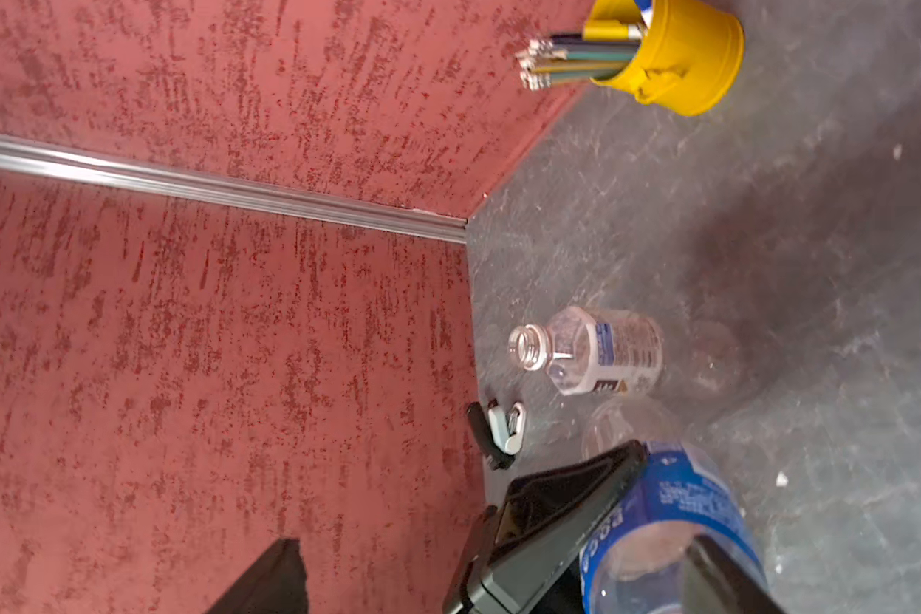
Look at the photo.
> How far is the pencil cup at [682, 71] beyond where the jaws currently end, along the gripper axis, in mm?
Close to 411mm.
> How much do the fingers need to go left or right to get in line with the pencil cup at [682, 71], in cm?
For the pencil cup at [682, 71]: 17.1cm right.
